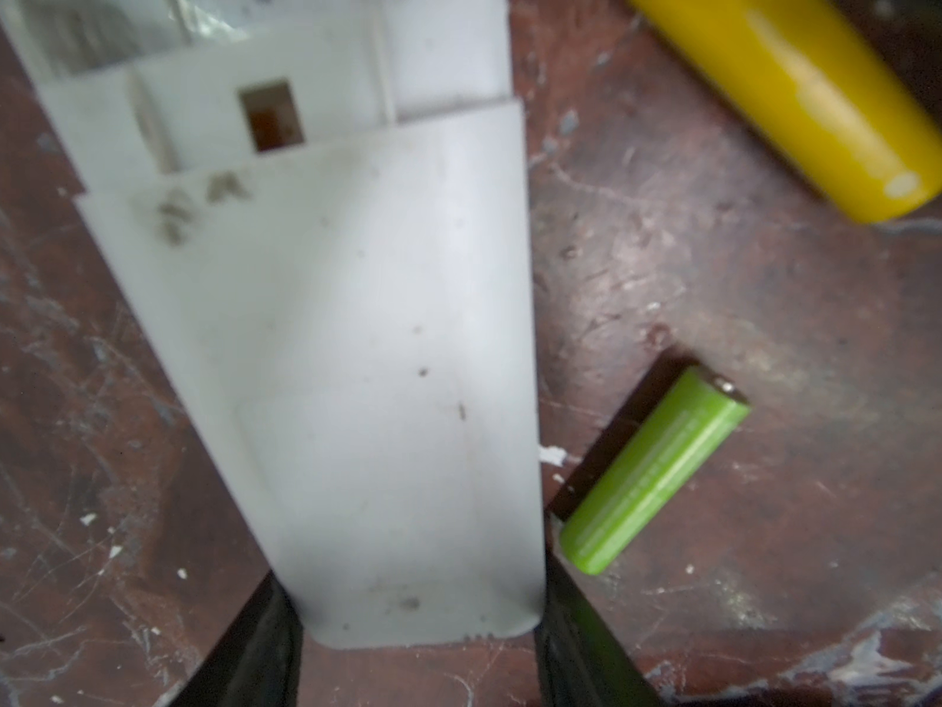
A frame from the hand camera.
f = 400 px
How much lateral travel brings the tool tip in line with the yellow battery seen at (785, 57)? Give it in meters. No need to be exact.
0.04 meters to the right

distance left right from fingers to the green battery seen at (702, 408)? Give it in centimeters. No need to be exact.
4 centimeters to the right

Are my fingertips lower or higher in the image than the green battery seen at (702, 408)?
lower

